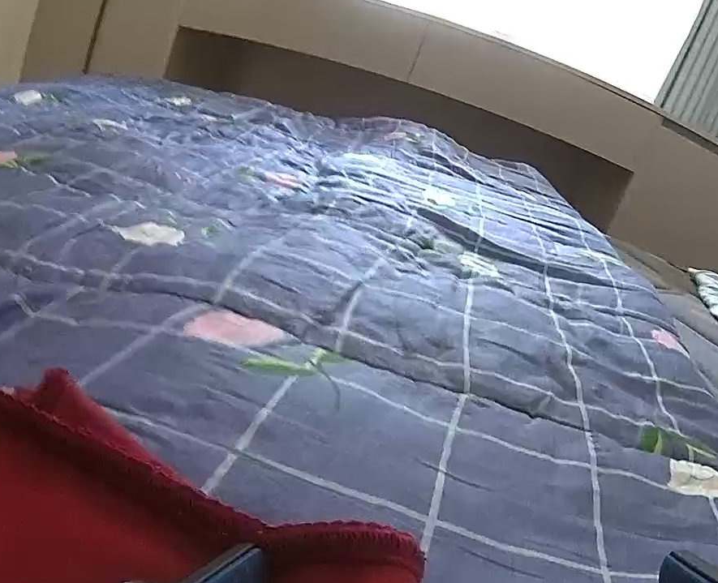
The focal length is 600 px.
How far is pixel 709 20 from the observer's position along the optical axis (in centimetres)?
174.5

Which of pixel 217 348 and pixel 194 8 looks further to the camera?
pixel 194 8

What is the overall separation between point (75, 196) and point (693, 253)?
5.469ft

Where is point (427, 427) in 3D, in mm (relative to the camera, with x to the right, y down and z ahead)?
(28, 57, 247)

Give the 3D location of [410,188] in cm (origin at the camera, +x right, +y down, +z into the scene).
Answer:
(6.0, -12.6, 73.3)

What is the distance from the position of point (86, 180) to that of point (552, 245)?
0.491 m

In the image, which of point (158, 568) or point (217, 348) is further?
point (217, 348)

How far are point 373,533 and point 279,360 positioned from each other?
13.9 centimetres

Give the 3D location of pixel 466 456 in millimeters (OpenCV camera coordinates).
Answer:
(43, 66, 235)

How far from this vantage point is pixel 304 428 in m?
0.221

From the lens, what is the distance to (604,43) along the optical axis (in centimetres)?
193.3

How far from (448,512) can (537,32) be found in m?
2.119

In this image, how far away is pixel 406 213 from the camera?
1.846 feet

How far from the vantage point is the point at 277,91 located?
1.850 meters

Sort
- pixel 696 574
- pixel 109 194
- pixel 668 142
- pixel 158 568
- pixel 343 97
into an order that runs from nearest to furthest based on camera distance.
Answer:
pixel 696 574, pixel 158 568, pixel 109 194, pixel 668 142, pixel 343 97

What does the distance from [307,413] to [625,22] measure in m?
2.178

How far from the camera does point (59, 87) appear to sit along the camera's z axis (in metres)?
0.851

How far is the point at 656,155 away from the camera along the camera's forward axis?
60.54 inches

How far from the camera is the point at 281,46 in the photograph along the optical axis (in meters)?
1.618

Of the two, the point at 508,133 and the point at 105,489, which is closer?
the point at 105,489

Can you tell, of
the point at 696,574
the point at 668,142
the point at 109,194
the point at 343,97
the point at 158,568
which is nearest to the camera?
the point at 696,574

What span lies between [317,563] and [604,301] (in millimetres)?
446

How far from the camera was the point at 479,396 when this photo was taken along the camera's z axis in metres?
0.289
